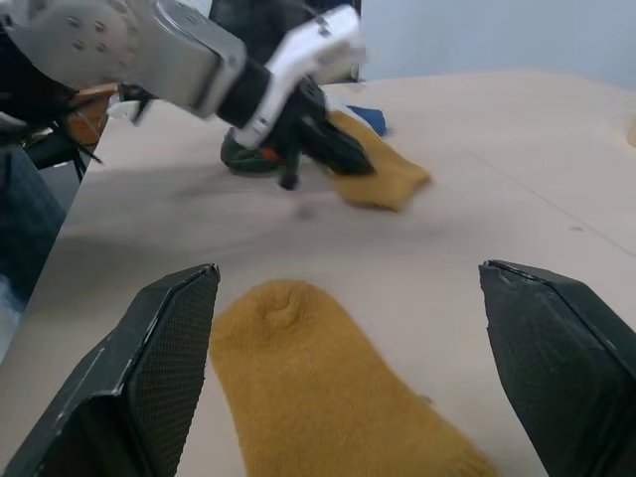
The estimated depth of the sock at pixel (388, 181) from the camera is 0.325 m.
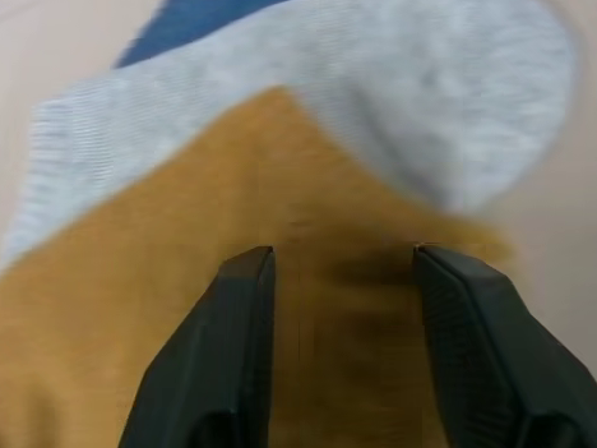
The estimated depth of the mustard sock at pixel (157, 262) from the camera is 0.130 m.
